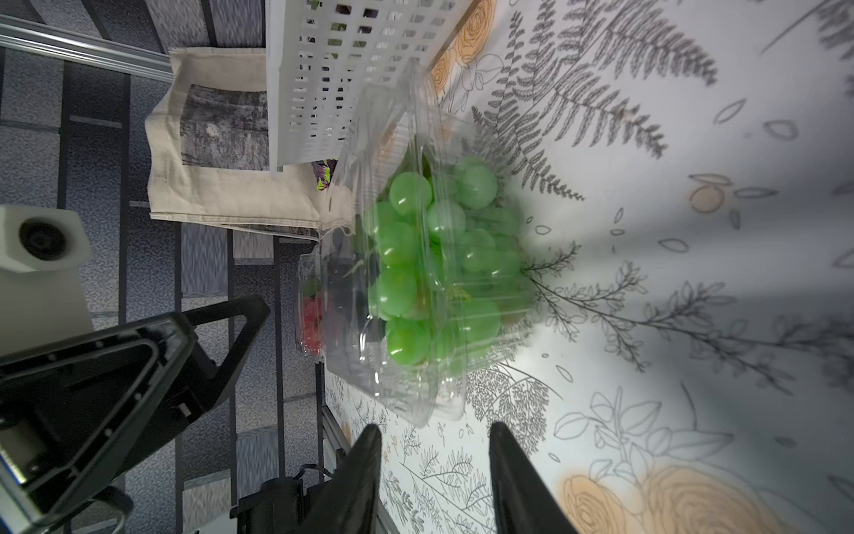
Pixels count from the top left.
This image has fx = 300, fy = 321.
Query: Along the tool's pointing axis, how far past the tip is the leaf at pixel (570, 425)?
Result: 0.9 in
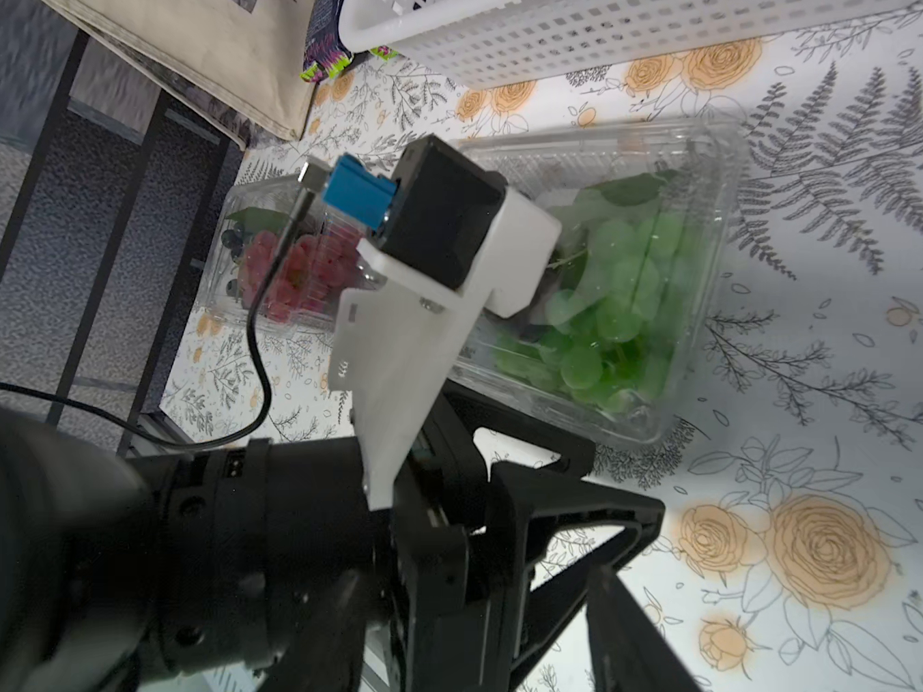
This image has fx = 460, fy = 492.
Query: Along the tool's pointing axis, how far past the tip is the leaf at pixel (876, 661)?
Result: 1.5 in
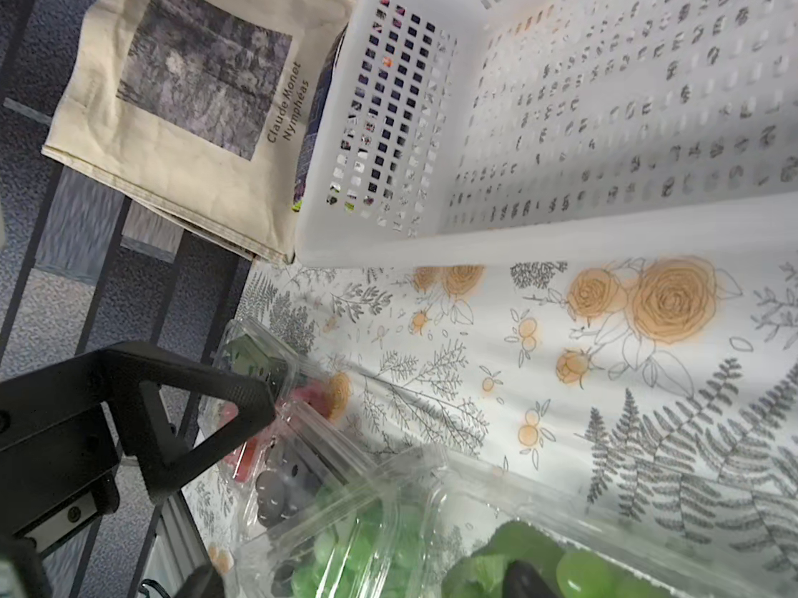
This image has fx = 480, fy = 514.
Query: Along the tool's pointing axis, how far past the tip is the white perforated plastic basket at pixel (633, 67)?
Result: 9.7 in
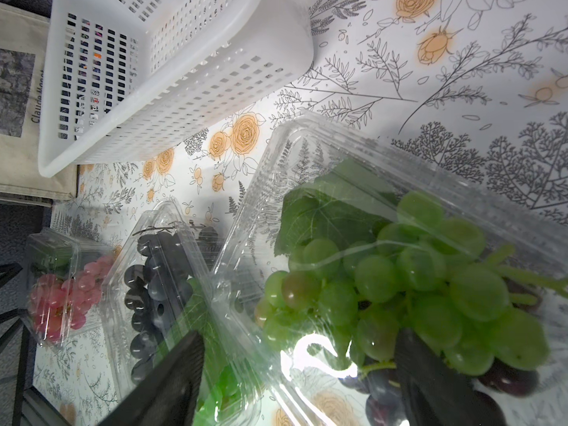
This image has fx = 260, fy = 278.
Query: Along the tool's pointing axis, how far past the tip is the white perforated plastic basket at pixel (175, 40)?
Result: 13.4 in
